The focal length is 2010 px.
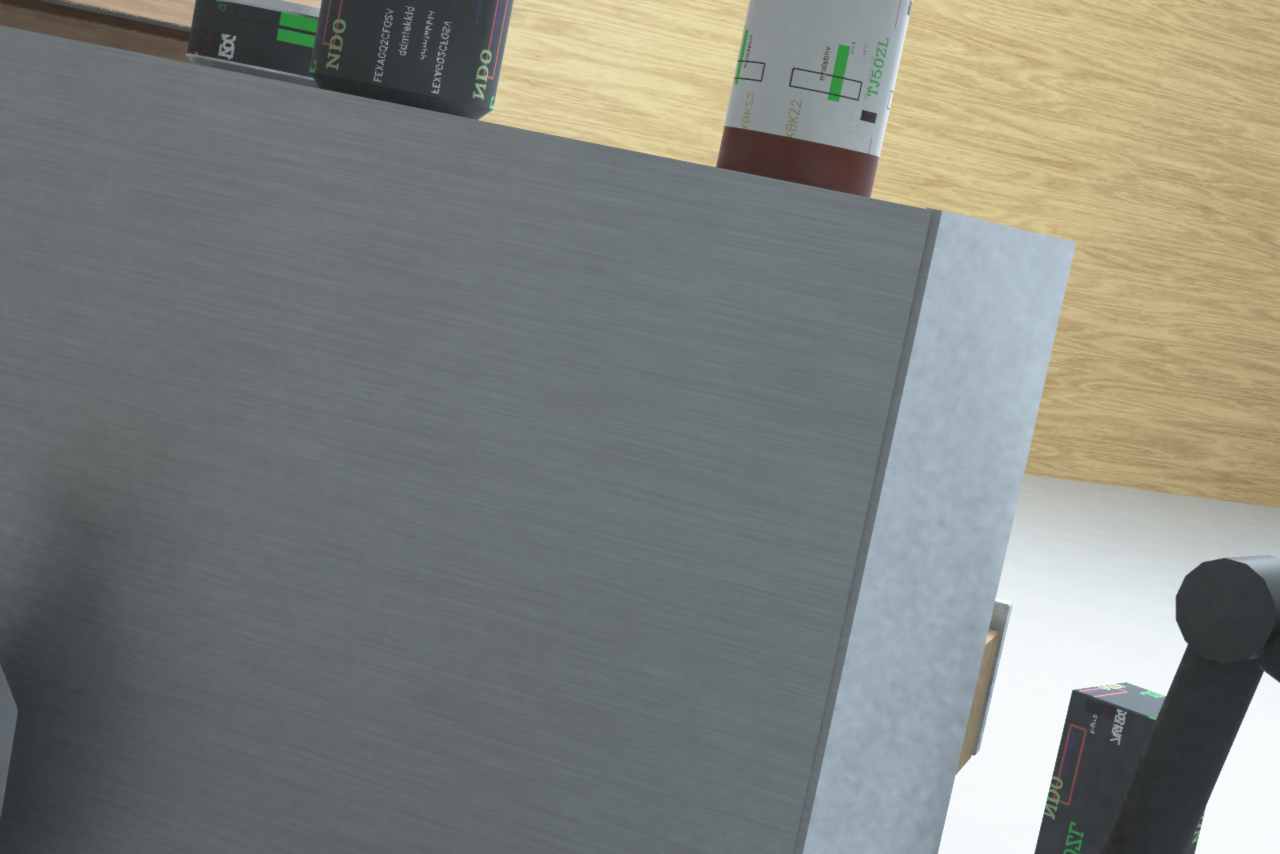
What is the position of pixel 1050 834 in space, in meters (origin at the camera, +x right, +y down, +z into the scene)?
(0.260, 0.258, 1.278)

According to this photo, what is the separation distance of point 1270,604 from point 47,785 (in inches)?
24.55

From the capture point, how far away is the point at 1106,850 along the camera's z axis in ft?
3.67

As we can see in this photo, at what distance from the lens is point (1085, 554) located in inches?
127.44

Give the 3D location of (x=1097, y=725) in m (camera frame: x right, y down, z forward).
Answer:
(0.286, 0.186, 1.259)

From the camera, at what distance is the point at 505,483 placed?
2.272ft

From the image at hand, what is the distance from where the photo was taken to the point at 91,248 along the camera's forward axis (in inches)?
29.27

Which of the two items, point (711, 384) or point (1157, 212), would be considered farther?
point (1157, 212)

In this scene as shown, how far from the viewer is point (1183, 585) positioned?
1.08 metres

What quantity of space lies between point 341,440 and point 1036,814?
113.2 cm

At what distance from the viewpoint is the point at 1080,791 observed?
1.26 m

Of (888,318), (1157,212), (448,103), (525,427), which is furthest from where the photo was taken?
(1157,212)

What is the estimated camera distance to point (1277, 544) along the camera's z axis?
386.1 cm

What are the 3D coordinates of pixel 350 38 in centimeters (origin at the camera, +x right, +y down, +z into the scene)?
(-11.1, -14.9, 77.5)

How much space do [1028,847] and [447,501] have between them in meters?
1.03

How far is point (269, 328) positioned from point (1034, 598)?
7.040 feet

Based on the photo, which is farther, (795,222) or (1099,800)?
(1099,800)

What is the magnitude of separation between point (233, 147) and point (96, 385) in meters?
0.10

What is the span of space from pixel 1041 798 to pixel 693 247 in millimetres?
1203

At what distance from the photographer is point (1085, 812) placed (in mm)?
1262

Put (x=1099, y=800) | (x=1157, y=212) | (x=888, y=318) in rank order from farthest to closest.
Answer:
(x=1157, y=212) → (x=1099, y=800) → (x=888, y=318)

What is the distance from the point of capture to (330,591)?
71.8 cm
